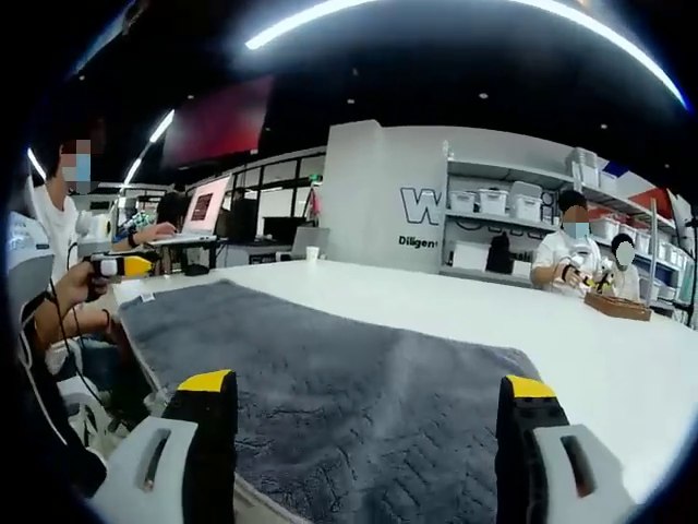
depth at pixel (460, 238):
2.67 metres
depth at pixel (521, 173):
1.88 metres
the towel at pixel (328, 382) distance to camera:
0.22 metres
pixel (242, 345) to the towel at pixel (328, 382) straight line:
0.14 metres
